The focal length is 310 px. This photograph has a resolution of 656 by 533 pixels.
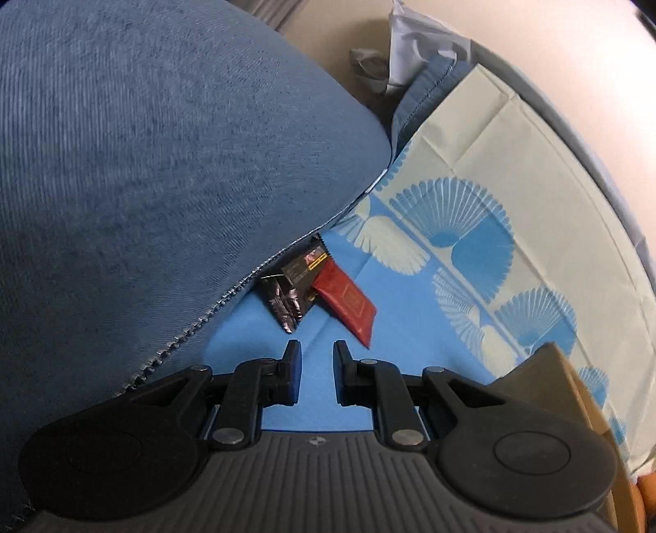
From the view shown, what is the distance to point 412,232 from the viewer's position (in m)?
0.54

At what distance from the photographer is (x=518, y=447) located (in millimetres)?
49

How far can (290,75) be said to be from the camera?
11.2cm

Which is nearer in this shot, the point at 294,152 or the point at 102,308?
the point at 102,308

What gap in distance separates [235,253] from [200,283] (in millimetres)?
21

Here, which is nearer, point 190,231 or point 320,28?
point 190,231

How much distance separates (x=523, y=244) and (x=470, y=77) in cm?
34.7

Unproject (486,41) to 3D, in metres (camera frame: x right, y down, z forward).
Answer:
(0.418, -0.585, 0.512)

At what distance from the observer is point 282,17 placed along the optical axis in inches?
23.64

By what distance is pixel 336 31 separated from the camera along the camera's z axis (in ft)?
2.04

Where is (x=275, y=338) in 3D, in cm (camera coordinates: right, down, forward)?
(-3.4, 4.9, 22.3)

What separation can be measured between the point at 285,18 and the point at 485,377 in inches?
37.57

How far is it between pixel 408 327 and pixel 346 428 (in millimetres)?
194

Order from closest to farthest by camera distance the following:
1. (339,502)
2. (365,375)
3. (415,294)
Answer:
1. (339,502)
2. (365,375)
3. (415,294)

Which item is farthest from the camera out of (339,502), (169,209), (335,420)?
(335,420)

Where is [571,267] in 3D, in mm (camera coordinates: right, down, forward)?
(539, -12, 488)

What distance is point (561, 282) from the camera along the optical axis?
0.50 m

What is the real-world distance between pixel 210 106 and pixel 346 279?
0.823 feet

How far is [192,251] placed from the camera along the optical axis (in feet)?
0.28

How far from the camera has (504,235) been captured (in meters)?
0.51

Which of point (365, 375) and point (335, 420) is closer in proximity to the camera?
point (365, 375)

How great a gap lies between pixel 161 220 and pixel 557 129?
72.9cm

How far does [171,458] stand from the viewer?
0.162 feet
